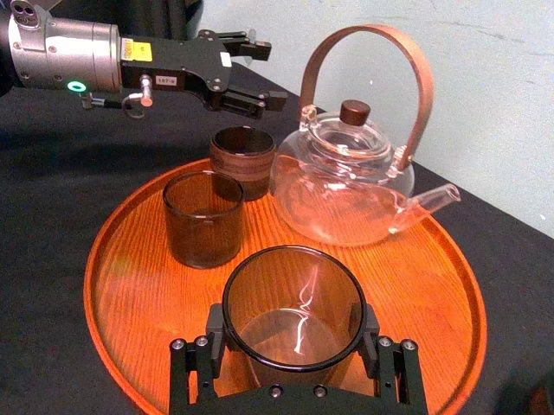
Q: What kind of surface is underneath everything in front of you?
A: A dark, black-looking surface lies underneath.
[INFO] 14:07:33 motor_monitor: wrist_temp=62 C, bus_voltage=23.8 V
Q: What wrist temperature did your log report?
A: 62 C
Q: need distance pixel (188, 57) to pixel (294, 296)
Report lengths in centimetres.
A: 24.8 centimetres
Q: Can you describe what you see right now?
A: My gripper is at a brown-tinted glass cup over a round orange tray that also holds two more dark cups and a clear teapot with a curved wooden handle, while another robot arm reaches in from the upper left.
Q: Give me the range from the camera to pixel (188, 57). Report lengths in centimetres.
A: 32.0 centimetres
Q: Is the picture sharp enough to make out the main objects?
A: Yes, reasonably sharp
